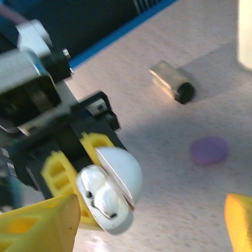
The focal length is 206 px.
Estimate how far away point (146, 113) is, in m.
0.432
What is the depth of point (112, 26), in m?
0.662
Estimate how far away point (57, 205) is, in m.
0.077
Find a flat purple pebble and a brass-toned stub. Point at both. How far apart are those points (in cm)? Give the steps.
Flat purple pebble: pixel (209, 150), depth ≈ 32.1 cm
Brass-toned stub: pixel (172, 84), depth ≈ 39.5 cm
Offset across the image ≈ 12.8 cm
Depth offset = 39.5 - 32.1 = 7.4 cm
Total distance = √(offset across the image² + depth offset²) = √(12.8² + 7.4²) = 14.8 cm
